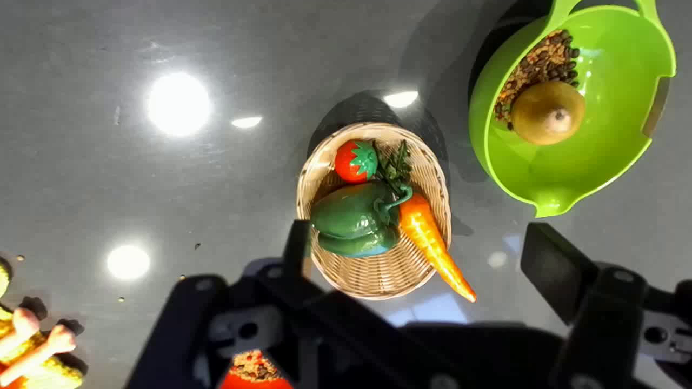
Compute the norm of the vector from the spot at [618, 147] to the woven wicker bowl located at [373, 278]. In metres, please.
0.308
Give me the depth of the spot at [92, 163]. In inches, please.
15.7
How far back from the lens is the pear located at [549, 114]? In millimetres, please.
361
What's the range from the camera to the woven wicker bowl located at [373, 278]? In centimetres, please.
49.7
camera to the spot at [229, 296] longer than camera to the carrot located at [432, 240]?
No
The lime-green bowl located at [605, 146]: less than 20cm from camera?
No
